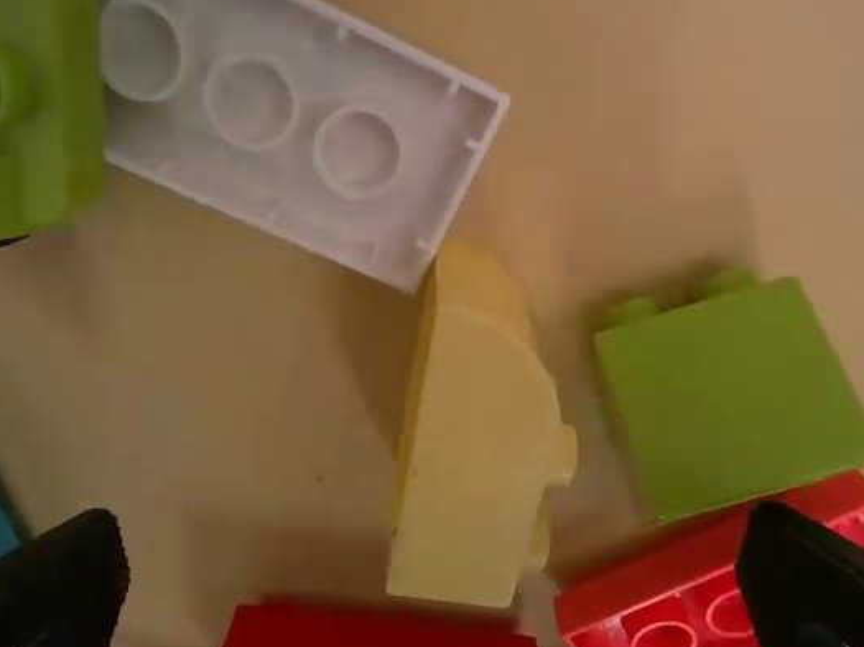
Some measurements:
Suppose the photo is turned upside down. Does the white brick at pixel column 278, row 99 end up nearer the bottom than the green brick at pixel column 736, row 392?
Yes
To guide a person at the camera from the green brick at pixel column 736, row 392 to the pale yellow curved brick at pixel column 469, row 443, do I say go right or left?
Left
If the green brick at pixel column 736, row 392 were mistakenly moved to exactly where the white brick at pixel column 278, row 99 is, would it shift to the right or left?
Left
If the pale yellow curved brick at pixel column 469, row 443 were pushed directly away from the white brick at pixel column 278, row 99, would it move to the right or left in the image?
Right
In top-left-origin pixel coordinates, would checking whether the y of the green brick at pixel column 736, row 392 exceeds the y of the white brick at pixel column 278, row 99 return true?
Yes
